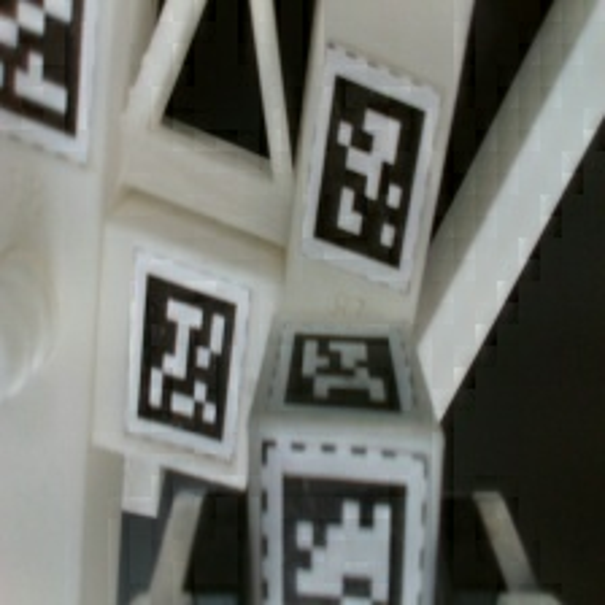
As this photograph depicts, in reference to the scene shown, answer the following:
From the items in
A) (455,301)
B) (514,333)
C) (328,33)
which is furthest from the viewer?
(514,333)

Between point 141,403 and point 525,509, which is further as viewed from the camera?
point 525,509

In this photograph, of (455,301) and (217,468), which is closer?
(217,468)

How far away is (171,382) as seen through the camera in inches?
4.09

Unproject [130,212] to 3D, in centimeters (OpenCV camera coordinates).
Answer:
(-4.1, -1.1, 10.0)

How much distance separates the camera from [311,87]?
94mm

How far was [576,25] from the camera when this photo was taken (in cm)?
16.0

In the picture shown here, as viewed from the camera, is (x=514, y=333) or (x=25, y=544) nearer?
(x=25, y=544)

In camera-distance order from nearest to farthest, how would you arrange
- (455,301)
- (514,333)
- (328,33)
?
(328,33), (455,301), (514,333)

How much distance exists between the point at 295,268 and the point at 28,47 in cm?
6.3

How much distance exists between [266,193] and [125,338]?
0.039 meters

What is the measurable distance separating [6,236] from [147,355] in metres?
0.034

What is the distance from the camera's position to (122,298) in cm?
10.0

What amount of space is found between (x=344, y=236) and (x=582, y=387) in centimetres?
17.7

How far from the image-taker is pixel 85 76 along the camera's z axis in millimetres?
92

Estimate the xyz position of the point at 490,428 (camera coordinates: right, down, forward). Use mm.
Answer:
(93, 37, 216)

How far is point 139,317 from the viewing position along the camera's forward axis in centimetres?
10.1

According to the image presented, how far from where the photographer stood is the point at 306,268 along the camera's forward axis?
3.95 inches

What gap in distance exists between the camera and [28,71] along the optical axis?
9.1 centimetres

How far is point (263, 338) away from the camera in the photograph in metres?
0.103

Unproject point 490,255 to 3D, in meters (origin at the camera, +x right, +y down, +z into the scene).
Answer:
(0.072, -0.009, 0.168)

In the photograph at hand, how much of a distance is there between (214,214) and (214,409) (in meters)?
0.027
